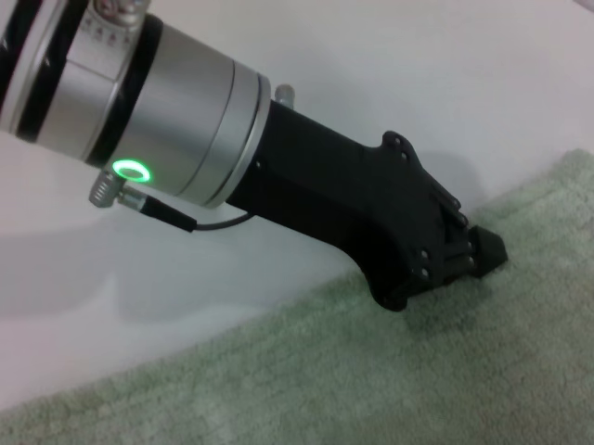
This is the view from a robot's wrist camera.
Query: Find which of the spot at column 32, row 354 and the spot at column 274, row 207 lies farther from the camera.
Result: The spot at column 32, row 354
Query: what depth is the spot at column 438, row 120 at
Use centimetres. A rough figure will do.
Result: 36 centimetres
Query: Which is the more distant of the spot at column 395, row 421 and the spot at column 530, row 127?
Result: The spot at column 530, row 127
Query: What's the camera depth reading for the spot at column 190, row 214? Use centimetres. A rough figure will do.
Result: 33 centimetres
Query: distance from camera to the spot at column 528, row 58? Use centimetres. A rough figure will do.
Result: 39 centimetres
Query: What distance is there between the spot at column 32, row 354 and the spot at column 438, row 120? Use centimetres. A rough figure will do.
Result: 27 centimetres
